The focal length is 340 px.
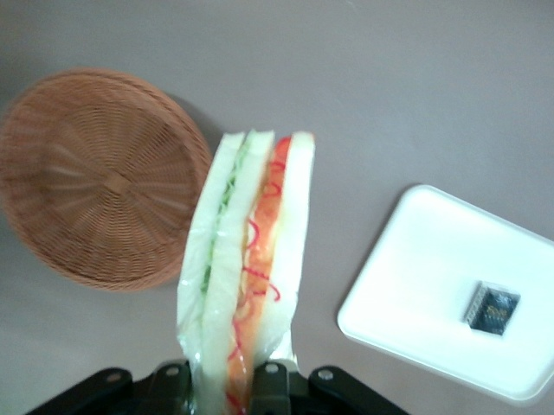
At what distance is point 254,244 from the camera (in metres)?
0.127

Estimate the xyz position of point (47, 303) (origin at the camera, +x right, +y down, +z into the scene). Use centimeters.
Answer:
(-37.4, 14.9, 53.8)

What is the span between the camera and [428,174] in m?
0.476

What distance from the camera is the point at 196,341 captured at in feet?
0.386

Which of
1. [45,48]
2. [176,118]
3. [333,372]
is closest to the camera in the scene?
[333,372]

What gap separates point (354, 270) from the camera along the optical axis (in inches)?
20.25

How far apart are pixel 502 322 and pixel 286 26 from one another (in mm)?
531

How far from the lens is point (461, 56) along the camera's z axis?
0.437 metres

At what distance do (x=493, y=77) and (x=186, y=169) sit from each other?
432 mm

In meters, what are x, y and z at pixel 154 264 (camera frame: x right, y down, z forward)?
(-0.179, 0.075, 0.481)

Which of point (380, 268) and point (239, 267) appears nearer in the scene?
point (239, 267)

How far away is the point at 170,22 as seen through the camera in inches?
17.04

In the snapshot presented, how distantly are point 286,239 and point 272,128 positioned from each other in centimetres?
35.8

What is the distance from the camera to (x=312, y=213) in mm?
494

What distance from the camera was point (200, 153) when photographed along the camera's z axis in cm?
42.7

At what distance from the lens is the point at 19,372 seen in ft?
1.874

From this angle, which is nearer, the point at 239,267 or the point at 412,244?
the point at 239,267

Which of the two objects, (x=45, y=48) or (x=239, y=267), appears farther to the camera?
(x=45, y=48)

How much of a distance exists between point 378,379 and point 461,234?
0.277m

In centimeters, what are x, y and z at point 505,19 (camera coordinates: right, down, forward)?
(28.7, -24.5, 42.6)

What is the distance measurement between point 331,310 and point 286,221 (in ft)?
1.432

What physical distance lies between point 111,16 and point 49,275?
1.287 feet

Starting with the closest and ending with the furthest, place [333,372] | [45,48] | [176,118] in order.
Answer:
[333,372], [176,118], [45,48]
